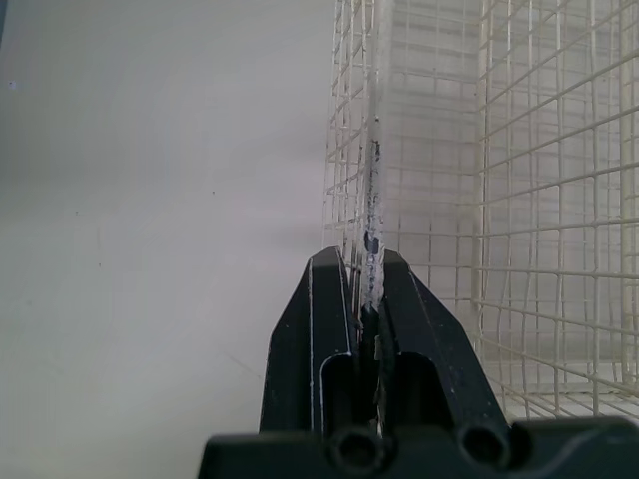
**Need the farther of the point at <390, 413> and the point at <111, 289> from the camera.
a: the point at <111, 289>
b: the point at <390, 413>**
a

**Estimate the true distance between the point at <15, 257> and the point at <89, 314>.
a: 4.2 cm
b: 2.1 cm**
a

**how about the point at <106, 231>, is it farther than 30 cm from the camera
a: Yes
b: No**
b

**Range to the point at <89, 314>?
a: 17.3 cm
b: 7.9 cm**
a

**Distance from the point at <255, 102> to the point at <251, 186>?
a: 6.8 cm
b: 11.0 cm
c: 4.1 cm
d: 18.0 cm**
c

